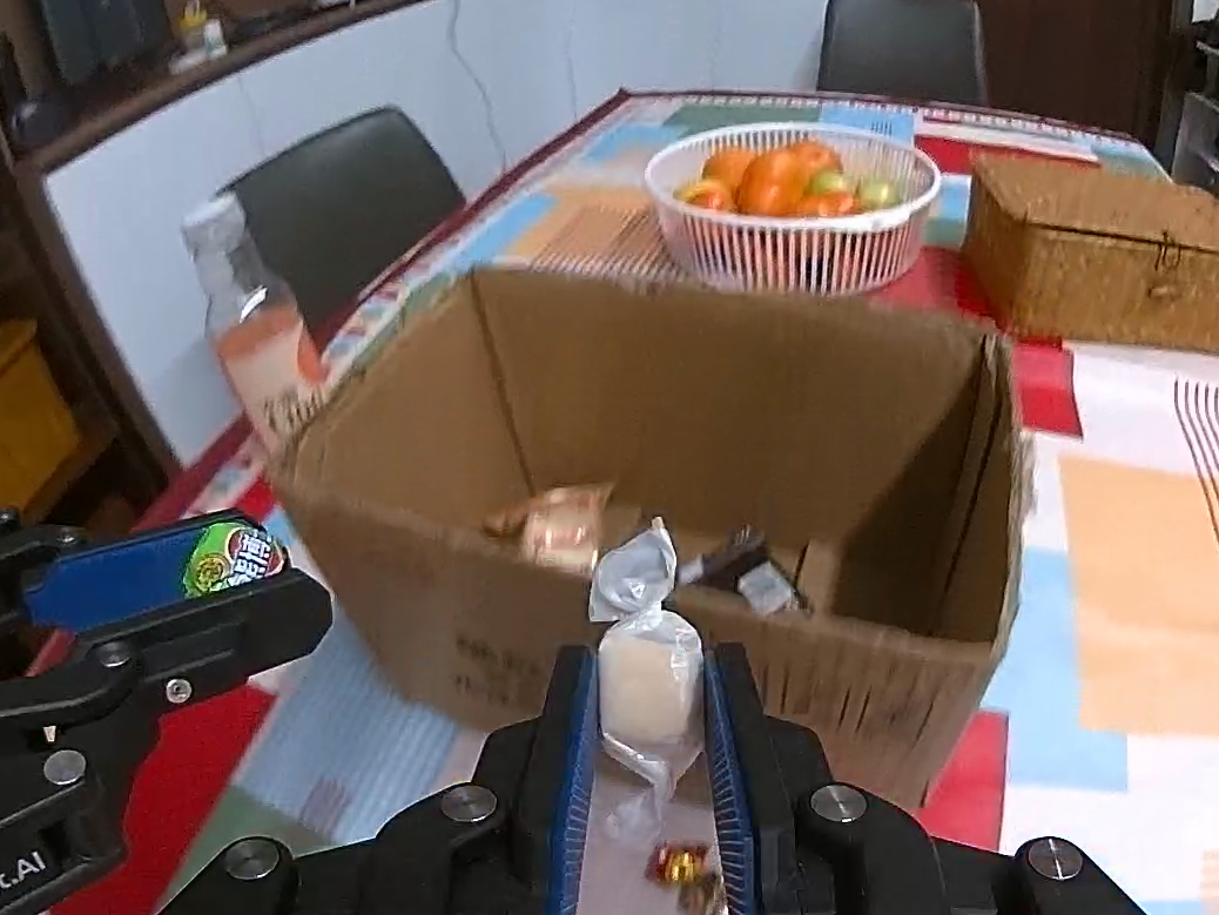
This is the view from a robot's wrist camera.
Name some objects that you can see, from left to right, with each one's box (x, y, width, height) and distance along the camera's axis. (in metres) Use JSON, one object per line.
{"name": "clear plastic bottle", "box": [182, 193, 143, 257], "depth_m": 0.390}
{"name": "black chair", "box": [231, 106, 233, 222], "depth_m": 0.854}
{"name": "cardboard box", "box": [274, 269, 749, 536], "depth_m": 0.292}
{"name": "white snack packet", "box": [588, 519, 115, 317], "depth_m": 0.110}
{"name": "white plastic basket", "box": [645, 122, 294, 173], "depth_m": 0.517}
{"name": "orange fruit", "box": [674, 179, 61, 32], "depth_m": 0.549}
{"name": "orange fruit", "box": [701, 147, 55, 49], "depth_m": 0.643}
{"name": "orange fruit", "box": [738, 176, 64, 41], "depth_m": 0.529}
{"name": "orange fruit", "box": [739, 148, 71, 56], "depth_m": 0.597}
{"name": "orange fruit", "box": [795, 190, 60, 27], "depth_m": 0.540}

